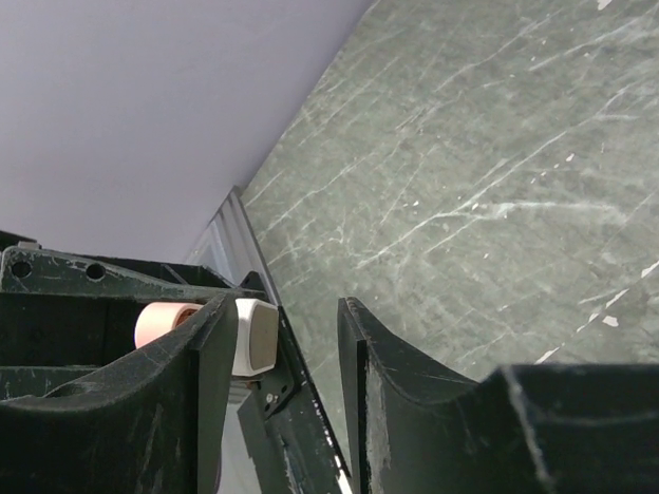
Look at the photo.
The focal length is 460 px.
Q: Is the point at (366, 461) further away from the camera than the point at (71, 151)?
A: No
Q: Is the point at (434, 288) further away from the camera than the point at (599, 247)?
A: Yes
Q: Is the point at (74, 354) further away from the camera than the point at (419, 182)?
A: No
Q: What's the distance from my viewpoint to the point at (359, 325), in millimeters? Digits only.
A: 109
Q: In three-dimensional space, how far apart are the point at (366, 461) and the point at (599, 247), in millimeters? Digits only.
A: 307
